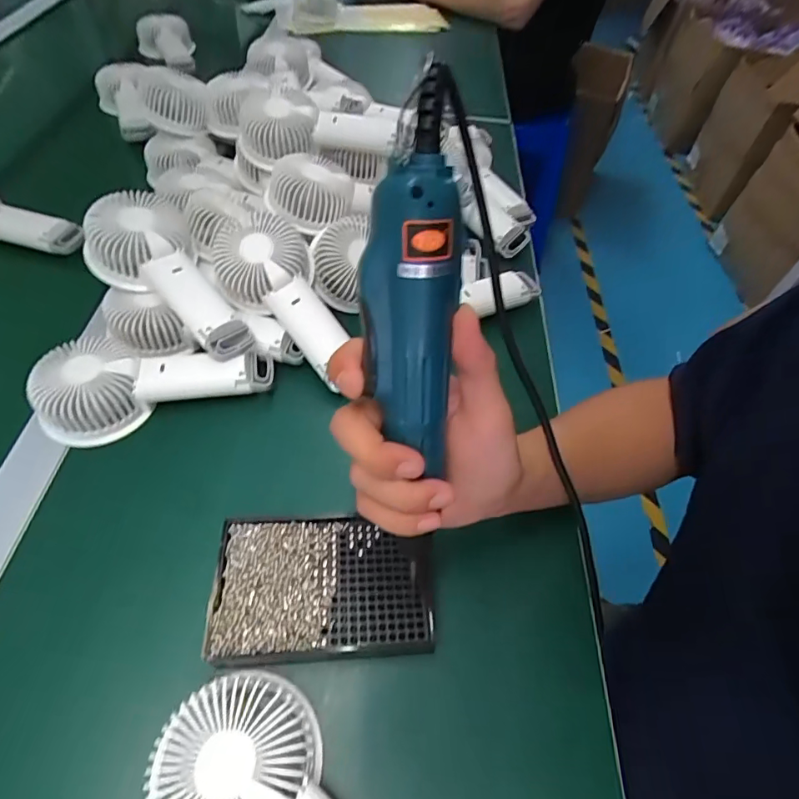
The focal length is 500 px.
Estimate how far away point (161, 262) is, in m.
0.409
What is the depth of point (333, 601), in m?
0.321
